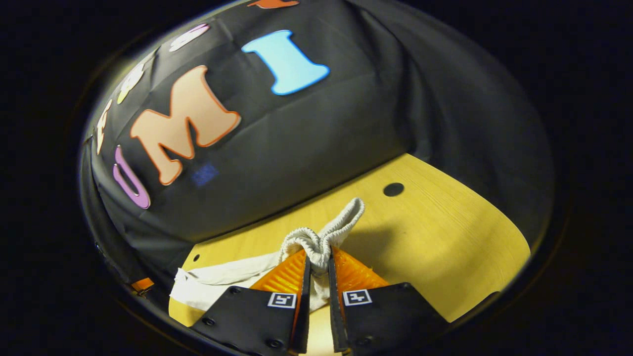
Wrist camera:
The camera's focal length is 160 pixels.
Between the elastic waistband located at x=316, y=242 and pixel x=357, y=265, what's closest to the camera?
pixel x=357, y=265

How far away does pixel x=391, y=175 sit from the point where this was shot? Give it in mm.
around 432 mm

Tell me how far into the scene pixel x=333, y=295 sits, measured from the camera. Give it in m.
around 0.067 m

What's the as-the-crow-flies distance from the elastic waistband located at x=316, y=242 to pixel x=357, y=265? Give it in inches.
around 1.8 in

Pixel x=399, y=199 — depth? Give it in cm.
around 33.9 cm

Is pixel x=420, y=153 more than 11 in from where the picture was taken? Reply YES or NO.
YES

